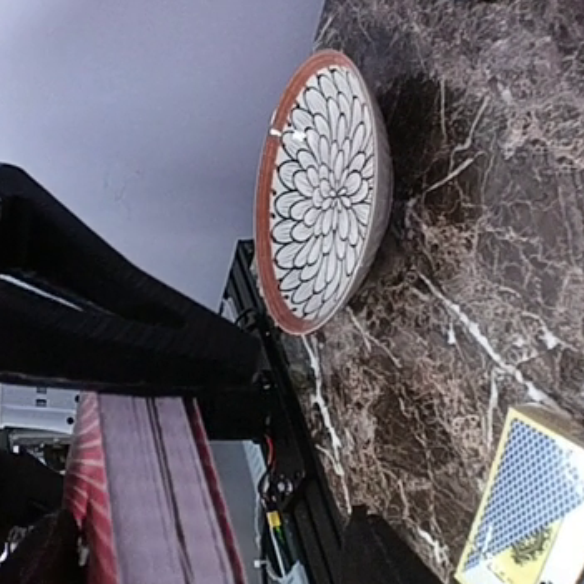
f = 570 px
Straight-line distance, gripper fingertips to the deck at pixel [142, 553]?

about 3.9 centimeters

